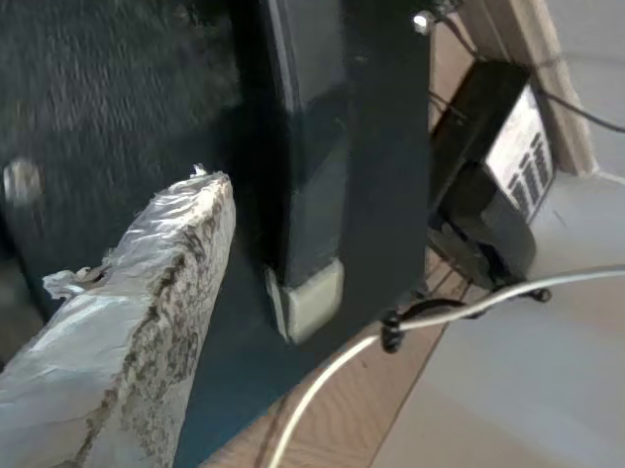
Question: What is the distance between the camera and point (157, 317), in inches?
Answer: The depth is 3.7 in.

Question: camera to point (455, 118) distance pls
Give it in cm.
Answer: 53.1 cm from the camera.

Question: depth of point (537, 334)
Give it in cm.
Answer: Point (537, 334) sits about 63.7 cm away.

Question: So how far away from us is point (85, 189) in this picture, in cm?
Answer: Roughly 17.4 cm.

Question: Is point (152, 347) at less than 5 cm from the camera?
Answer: no

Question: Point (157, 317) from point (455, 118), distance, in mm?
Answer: 472 mm

